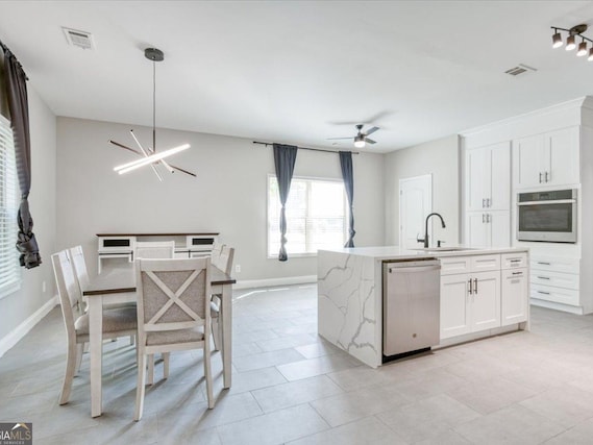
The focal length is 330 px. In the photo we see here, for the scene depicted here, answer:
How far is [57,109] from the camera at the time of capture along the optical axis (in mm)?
4696

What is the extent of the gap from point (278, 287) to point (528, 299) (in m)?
3.89

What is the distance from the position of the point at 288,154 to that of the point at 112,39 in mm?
3820

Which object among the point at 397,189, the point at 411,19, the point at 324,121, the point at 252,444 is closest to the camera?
the point at 252,444

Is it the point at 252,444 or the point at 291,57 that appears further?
the point at 291,57

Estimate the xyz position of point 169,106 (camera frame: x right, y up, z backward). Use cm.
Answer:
(-176, 160, -454)

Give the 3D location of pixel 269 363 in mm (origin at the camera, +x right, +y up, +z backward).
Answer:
(-238, -1239, -2885)

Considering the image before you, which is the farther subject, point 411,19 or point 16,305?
point 16,305

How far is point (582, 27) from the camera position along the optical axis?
2660mm

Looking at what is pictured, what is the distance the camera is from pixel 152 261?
6.64 ft

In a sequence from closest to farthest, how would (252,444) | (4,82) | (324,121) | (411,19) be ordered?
(252,444)
(411,19)
(4,82)
(324,121)

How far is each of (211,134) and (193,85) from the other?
6.80 ft

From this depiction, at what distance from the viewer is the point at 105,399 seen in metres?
2.28

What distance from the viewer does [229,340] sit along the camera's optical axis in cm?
246

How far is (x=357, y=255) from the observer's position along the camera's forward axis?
297 centimetres

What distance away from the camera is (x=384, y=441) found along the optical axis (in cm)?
183

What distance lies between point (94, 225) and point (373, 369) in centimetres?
465

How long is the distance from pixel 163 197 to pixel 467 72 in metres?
4.72

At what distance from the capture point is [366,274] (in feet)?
9.33

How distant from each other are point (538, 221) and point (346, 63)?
364 cm

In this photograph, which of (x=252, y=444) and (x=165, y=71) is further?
(x=165, y=71)

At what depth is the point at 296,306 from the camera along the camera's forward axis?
4777 millimetres

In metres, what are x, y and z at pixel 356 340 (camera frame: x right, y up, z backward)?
(0.55, -1.07, -2.98)
